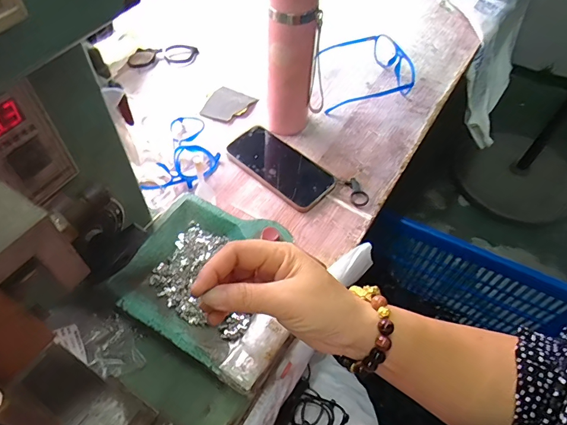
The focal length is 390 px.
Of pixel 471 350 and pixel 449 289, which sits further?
pixel 449 289

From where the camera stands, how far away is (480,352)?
311 mm

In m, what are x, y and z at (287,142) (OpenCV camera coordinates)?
(0.005, -0.107, 0.602)

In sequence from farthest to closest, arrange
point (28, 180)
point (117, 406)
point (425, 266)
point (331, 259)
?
1. point (425, 266)
2. point (331, 259)
3. point (28, 180)
4. point (117, 406)

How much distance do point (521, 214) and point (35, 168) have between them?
1623 millimetres

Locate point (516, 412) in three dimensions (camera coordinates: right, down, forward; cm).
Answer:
(17.3, 14.9, 30.1)

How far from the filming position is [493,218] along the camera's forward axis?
1.51 meters

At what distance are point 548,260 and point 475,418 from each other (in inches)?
53.85

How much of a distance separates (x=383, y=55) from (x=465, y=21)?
24.3 centimetres

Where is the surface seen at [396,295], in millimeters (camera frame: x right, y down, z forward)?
(315, 233, 1120)

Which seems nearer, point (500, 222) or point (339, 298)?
point (339, 298)

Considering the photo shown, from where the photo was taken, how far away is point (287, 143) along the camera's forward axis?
1.967 feet

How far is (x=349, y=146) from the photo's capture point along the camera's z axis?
610mm

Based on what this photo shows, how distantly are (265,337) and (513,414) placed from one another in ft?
0.65

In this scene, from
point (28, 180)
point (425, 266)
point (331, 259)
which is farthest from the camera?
point (425, 266)

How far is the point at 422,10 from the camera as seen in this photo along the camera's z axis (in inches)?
34.68

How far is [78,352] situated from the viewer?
13.54 inches

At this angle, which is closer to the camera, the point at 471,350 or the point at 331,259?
the point at 471,350

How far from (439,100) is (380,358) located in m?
0.52

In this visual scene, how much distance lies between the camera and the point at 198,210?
1.461 ft

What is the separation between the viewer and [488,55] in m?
0.84

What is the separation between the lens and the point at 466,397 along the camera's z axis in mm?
313

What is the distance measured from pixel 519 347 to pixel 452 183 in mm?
1297
